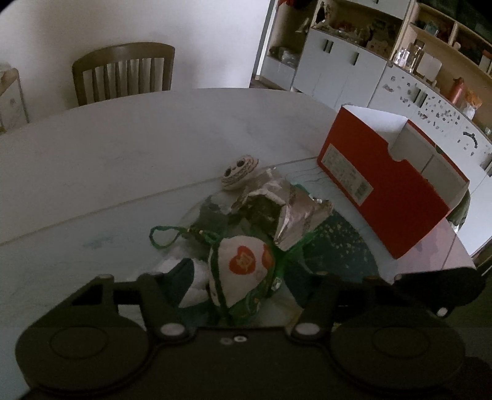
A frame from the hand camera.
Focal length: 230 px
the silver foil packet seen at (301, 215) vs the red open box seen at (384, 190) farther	red open box
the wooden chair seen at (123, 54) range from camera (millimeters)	661
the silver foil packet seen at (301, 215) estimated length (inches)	3
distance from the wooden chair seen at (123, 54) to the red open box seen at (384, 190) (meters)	0.98
